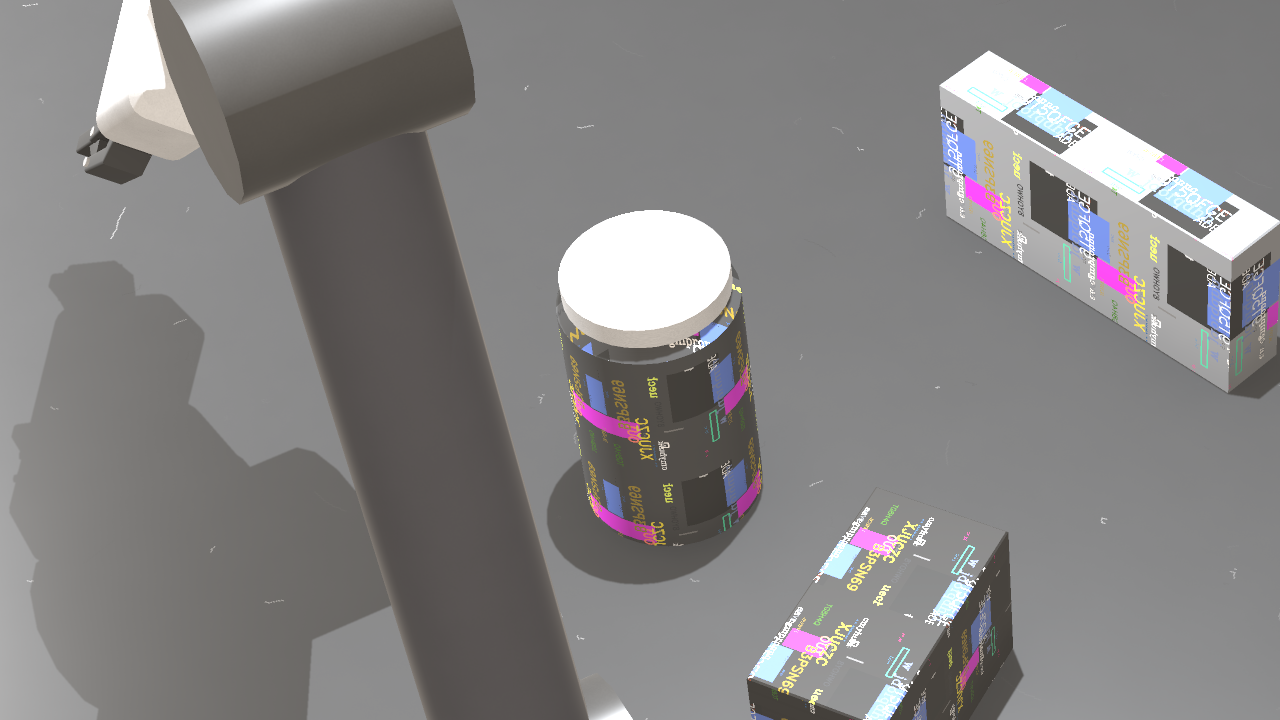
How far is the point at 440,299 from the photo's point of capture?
1.198 metres

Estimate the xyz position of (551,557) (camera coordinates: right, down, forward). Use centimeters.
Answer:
(-4.2, 9.4, 160.7)

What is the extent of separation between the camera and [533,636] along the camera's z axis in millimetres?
1277

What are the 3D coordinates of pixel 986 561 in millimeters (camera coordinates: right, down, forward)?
(151, 88, 1470)

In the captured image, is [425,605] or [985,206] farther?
[985,206]

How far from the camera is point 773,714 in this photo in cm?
144.7

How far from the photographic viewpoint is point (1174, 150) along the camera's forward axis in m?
1.762

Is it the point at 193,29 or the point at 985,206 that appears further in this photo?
the point at 985,206

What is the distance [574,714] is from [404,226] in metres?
0.233

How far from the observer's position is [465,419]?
1222mm

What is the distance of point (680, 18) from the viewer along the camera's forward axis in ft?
6.171

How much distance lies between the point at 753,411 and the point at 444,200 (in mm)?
410

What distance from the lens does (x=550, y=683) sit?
4.234 ft

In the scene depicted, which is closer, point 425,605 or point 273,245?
point 425,605

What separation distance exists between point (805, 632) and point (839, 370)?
0.250 metres

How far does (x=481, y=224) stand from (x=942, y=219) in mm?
242

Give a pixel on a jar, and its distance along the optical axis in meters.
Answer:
(659, 377), 1.516 meters

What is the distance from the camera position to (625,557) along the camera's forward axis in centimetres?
160.3
